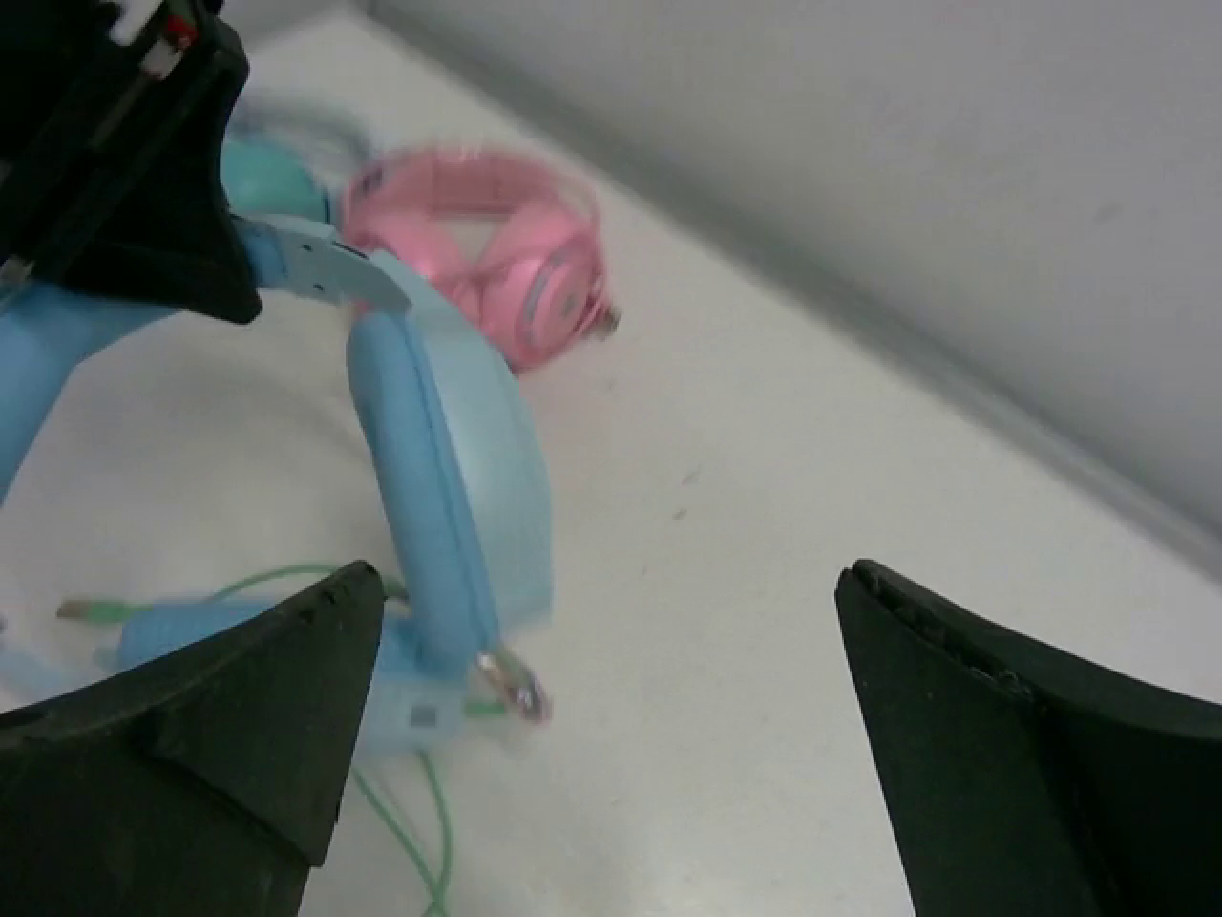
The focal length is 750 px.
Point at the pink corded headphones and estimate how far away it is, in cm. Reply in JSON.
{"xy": [531, 291], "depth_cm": 44.4}
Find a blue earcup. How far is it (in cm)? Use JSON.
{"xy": [264, 176], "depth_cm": 48.2}
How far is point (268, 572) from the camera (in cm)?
42.2
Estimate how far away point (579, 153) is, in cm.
65.5
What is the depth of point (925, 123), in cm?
50.7
